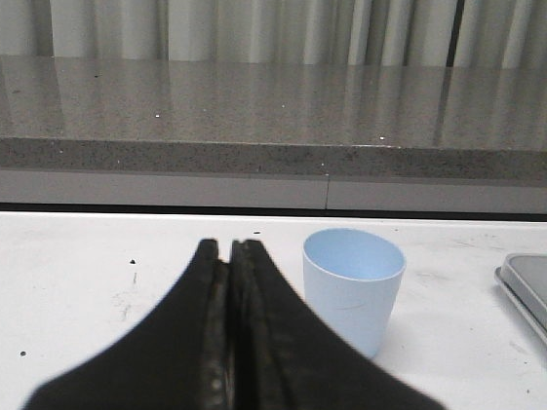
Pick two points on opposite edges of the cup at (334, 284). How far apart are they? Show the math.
True span ≈ 6.8 cm
Opposite edges: (303, 274), (394, 303)
Apparent span = √((394 − 303)² + (303 − 274)²) = 96 px
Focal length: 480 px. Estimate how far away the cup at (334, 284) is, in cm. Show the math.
Distance = focal length × true span / apparent span = 480 × 6.8 / 96 = 34.0 cm
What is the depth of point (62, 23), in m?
1.09
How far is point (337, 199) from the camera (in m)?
0.60
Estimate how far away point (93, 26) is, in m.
1.13
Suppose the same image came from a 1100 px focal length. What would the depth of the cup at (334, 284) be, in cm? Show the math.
Distance = focal length × true span / apparent span = 1100 × 6.8 / 96 = 77.9 cm
